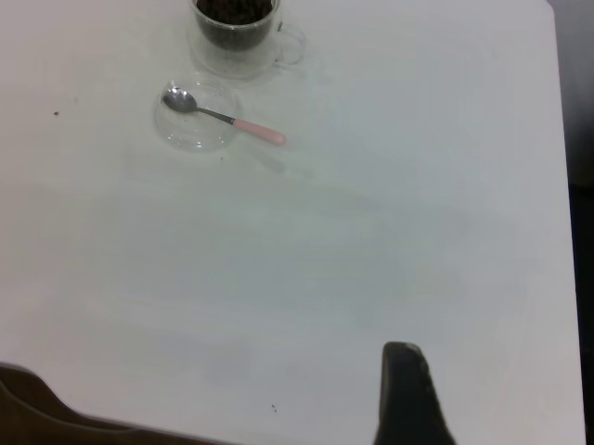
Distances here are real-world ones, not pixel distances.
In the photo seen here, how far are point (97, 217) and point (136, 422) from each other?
183mm

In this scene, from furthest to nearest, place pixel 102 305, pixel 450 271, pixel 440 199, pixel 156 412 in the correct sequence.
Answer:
pixel 440 199
pixel 450 271
pixel 102 305
pixel 156 412

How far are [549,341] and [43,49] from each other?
567mm

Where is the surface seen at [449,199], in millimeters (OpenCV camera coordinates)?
(154, -28, 552)

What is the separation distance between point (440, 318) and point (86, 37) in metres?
0.460

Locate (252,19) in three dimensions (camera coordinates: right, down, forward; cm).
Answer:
(-3.9, -20.7, 56.1)

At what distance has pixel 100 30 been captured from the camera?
24.08 inches

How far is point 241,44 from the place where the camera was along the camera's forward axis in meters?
0.564

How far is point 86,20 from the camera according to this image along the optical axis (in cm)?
61.6

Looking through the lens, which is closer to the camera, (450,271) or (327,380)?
(327,380)

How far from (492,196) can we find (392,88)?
15.9 centimetres

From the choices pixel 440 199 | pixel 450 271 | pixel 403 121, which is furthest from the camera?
pixel 403 121

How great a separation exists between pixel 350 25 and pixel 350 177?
20.9 cm

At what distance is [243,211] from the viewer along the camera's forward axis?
524mm

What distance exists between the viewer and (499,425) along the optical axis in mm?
455

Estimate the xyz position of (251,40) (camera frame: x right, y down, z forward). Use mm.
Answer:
(-40, -186, 560)

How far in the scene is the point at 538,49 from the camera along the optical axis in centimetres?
66.3

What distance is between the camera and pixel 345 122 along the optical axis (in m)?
0.585

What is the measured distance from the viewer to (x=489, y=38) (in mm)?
663

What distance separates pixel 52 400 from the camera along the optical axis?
1.418 feet

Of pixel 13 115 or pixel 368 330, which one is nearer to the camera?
pixel 368 330

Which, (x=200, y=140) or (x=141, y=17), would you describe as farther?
(x=141, y=17)

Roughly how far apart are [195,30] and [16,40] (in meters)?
0.185
